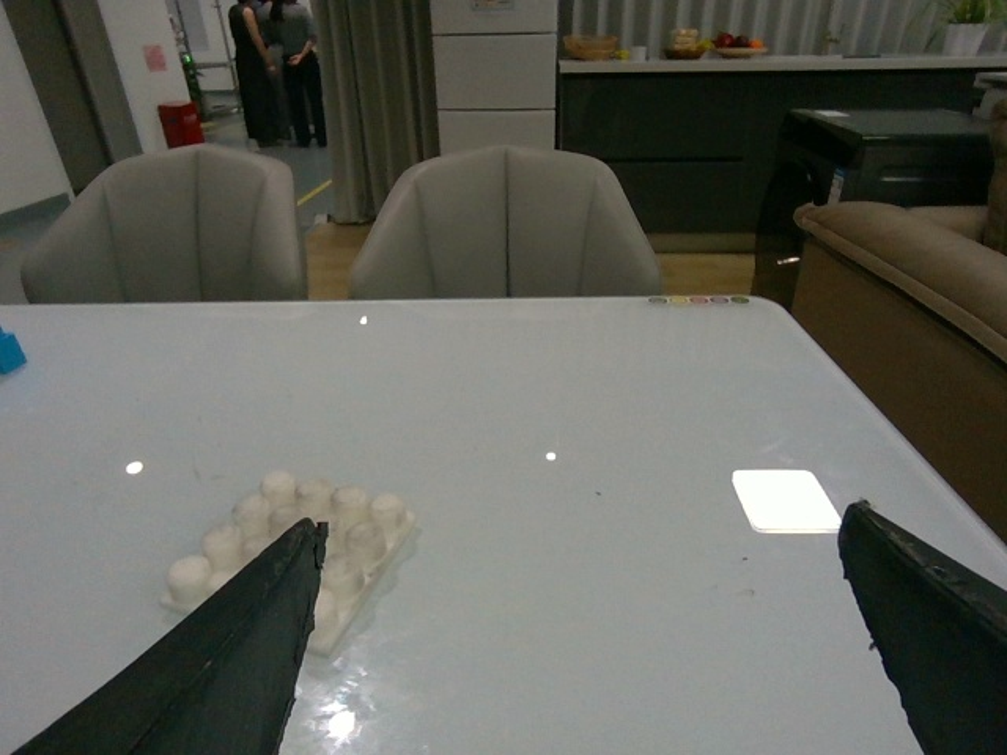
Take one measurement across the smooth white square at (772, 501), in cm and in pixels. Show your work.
Actual span ≈ 7.3 cm
Edge pixels: (740, 501), (829, 501)
Span in pixels = 829 − 740 = 89 px
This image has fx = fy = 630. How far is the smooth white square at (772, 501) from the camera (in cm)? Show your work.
Distance from the camera = focal length × actual span ÷ span in pixels = 630 × 7.3 ÷ 89 = 51.7 cm
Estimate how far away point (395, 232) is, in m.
0.960
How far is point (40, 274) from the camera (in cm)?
103.0
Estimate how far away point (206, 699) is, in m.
0.069
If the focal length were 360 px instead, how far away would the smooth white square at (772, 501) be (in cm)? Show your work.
Distance from the camera = focal length × actual span ÷ span in pixels = 360 × 7.3 ÷ 89 = 29.5 cm
